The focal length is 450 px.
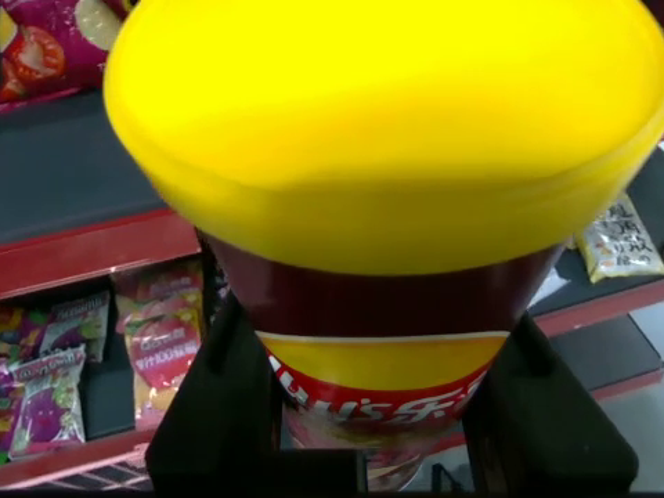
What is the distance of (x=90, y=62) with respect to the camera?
1.340ft

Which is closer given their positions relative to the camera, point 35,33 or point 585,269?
point 35,33

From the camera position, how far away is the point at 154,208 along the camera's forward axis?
329mm

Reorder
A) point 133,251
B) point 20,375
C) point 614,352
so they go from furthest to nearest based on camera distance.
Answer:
point 614,352 > point 20,375 > point 133,251

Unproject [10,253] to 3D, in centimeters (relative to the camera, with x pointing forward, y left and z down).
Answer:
(31.9, 23.0, 0.4)

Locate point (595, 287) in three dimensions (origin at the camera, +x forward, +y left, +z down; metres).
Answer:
(0.748, -0.439, 0.064)

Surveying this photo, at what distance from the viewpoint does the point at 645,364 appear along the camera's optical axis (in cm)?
106.9

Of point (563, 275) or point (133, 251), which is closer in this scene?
point (133, 251)

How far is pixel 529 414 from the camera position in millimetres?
68

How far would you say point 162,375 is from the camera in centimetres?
66.0

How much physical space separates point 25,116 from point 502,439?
1.633 ft

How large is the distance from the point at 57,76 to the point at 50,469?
0.52 meters

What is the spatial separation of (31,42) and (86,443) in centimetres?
52.0

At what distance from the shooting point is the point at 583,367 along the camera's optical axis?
106.4 cm

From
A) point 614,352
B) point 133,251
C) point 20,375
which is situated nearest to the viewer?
point 133,251

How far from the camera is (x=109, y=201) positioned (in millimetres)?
335

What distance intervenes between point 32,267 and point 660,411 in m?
1.32

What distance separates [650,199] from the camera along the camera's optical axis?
0.85 m

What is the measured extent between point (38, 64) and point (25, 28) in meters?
0.03

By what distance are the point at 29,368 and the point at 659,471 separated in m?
1.30

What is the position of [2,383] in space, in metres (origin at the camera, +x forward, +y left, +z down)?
(0.684, 0.509, 0.209)

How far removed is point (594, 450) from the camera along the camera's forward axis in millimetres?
63

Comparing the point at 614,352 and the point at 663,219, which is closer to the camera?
the point at 663,219
